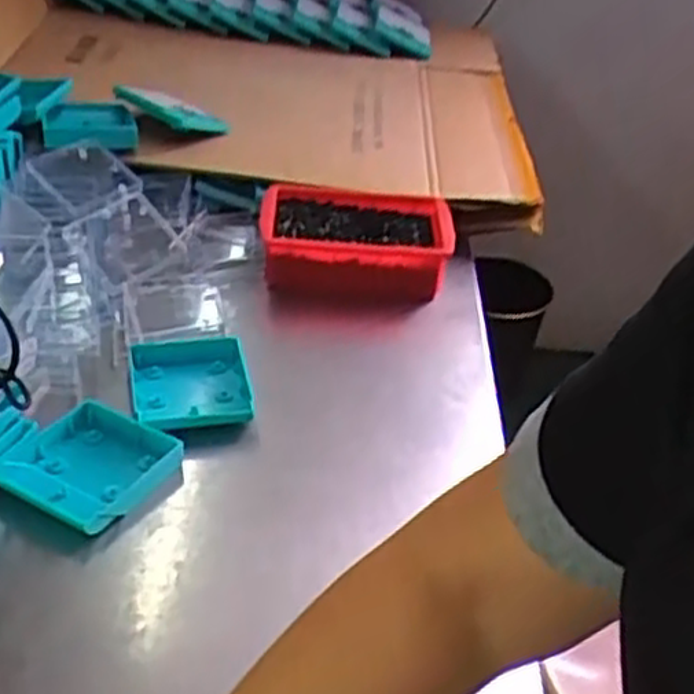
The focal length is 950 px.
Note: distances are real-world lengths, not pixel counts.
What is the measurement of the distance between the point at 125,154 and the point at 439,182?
0.456 metres

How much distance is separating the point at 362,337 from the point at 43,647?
17.96 inches

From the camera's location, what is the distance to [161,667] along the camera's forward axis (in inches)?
25.10

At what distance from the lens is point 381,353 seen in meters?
0.952

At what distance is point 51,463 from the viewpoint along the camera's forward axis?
75.5 centimetres

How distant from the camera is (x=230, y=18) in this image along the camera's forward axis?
1488 mm

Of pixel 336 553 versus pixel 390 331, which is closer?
pixel 336 553

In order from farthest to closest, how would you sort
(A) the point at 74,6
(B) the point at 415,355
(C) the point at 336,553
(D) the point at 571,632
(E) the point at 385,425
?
(A) the point at 74,6 → (B) the point at 415,355 → (E) the point at 385,425 → (C) the point at 336,553 → (D) the point at 571,632

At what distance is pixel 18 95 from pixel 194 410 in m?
0.451

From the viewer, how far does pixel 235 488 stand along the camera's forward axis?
0.763 meters

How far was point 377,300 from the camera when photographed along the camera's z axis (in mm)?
996

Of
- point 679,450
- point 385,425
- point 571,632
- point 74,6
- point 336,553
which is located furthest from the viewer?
point 74,6

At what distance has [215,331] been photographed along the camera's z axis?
90.5cm

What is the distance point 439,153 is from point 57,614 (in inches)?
35.20

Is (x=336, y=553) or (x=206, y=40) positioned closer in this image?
(x=336, y=553)

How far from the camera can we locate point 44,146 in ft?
3.429

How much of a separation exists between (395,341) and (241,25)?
0.747 m

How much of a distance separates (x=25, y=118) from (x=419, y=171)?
0.525m

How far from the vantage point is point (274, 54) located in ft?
4.821

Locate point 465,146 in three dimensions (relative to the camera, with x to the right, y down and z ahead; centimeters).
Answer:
(17.0, -28.9, 138.2)

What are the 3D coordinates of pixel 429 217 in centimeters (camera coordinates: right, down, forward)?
(9.5, -14.8, 109.8)

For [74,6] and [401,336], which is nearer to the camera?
[401,336]

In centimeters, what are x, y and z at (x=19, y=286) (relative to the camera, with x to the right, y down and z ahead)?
(-30.4, -5.6, 87.9)
